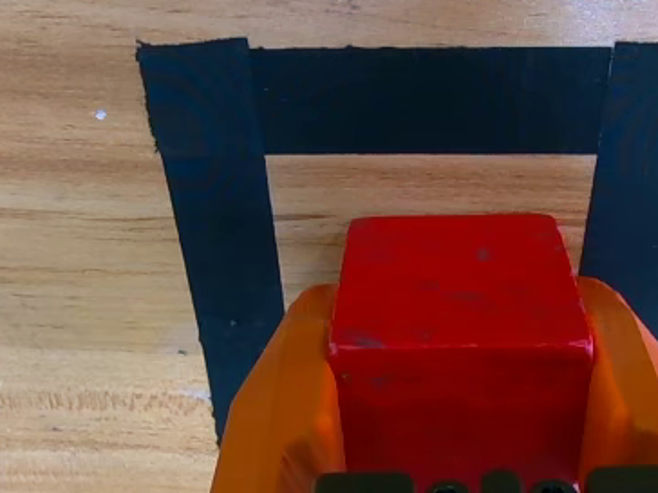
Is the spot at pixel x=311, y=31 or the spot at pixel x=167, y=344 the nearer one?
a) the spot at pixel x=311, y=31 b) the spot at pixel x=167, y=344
a) the spot at pixel x=311, y=31

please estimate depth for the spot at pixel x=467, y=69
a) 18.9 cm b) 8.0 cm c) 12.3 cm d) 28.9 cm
c) 12.3 cm

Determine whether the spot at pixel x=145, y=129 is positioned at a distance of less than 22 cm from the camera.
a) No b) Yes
b) Yes

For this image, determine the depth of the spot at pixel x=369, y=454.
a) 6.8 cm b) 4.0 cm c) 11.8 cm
c) 11.8 cm

